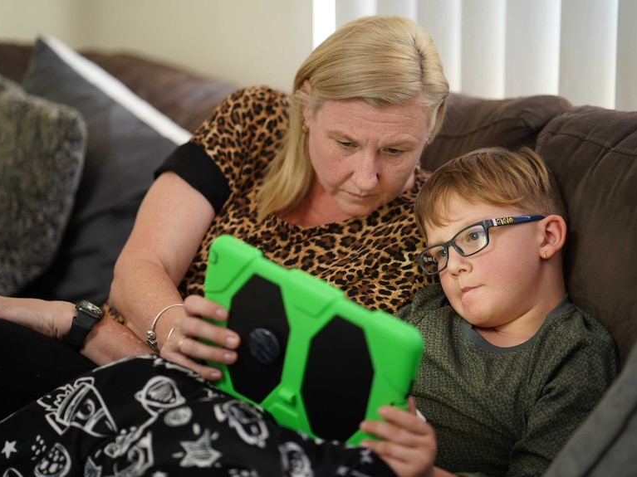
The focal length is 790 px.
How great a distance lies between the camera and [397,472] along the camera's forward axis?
0.91m

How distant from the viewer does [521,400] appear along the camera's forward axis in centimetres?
115

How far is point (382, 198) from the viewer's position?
1537mm

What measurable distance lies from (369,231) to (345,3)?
3.53ft

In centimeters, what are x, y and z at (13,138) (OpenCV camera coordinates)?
(-83, -27, 215)

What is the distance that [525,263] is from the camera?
1.25 m

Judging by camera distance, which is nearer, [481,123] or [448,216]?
[448,216]

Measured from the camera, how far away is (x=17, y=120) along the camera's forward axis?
2173mm

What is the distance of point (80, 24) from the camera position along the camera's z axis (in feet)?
11.5

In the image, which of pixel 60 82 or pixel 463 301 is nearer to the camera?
pixel 463 301

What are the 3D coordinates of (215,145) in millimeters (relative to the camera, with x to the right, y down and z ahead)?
(-217, -196, 1672)

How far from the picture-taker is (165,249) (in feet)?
5.27

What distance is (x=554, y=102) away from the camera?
1602 mm

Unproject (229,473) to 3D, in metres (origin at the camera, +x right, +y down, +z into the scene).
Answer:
(-0.10, 0.26, 0.87)

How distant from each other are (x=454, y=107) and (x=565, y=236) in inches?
22.8

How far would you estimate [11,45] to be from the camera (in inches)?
113

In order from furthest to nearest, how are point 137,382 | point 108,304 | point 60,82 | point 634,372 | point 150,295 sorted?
point 60,82, point 108,304, point 150,295, point 137,382, point 634,372

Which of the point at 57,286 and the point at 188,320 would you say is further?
the point at 57,286

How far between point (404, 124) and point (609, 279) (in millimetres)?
447

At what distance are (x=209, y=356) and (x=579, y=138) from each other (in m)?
0.79

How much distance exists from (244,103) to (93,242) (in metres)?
0.65

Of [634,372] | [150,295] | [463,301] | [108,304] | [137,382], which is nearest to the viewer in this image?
[634,372]

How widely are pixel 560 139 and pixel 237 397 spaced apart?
0.78 meters
